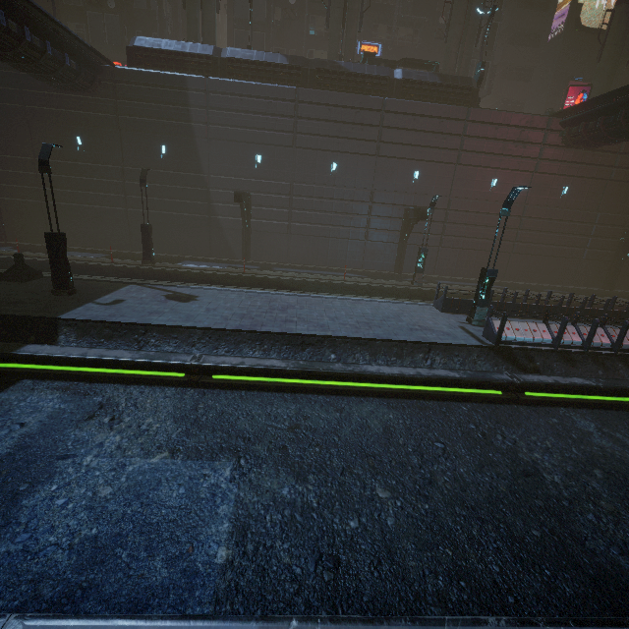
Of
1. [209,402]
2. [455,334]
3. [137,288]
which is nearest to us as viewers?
[209,402]

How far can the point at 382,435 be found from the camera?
26.2 ft

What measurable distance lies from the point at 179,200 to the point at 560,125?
1103 inches

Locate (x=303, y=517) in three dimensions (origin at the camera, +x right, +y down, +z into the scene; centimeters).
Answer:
(-20, 367, 568)

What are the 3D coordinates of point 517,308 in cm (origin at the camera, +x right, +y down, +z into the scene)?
(1001, -32, 1551)

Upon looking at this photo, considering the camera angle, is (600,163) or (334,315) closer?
(334,315)

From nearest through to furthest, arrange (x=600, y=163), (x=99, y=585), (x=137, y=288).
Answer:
(x=99, y=585)
(x=137, y=288)
(x=600, y=163)

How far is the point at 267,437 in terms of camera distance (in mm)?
7551

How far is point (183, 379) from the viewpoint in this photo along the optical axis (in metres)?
9.29

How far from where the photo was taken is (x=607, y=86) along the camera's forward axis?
26000mm

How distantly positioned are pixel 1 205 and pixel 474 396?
3222 centimetres

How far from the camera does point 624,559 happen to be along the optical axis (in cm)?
545

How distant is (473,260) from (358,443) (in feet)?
74.9

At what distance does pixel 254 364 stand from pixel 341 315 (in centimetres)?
518

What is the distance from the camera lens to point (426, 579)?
4.88 meters

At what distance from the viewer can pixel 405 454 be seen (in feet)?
24.3

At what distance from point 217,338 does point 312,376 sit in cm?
365

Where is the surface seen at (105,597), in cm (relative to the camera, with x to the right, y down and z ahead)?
(-286, 387, 431)

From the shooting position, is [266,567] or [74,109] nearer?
[266,567]

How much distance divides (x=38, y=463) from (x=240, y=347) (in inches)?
226

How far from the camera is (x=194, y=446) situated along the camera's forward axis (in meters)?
7.07

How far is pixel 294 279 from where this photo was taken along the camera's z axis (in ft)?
64.1

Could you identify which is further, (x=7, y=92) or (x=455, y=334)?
(x=7, y=92)
